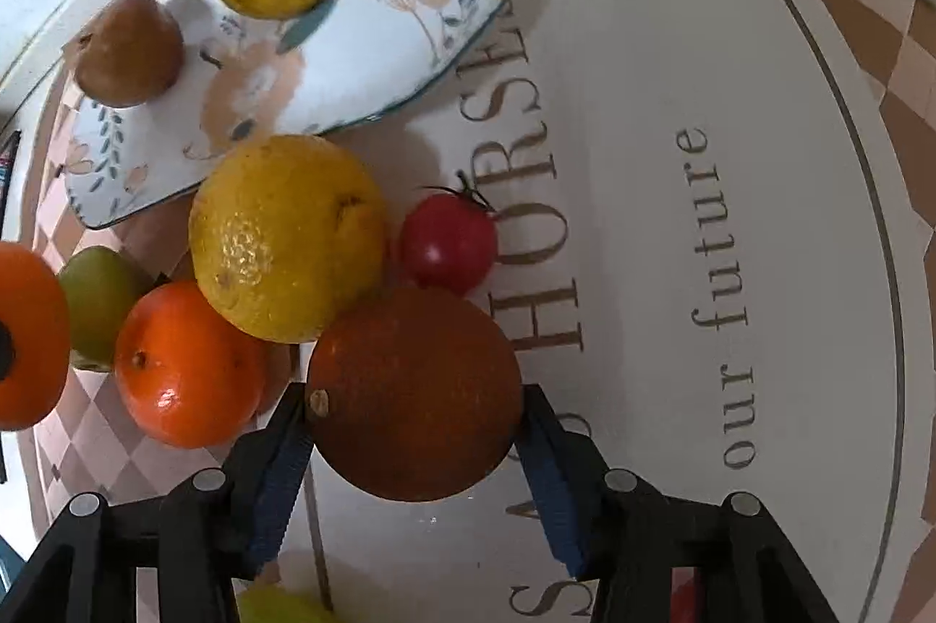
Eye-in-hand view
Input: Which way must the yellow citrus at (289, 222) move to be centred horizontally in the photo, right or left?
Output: right
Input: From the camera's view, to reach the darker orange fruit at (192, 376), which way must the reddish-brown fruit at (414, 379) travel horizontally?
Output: left
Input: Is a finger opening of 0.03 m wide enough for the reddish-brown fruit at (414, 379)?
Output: no
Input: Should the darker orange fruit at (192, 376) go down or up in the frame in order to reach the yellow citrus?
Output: up
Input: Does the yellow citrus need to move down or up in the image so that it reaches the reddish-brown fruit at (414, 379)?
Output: down
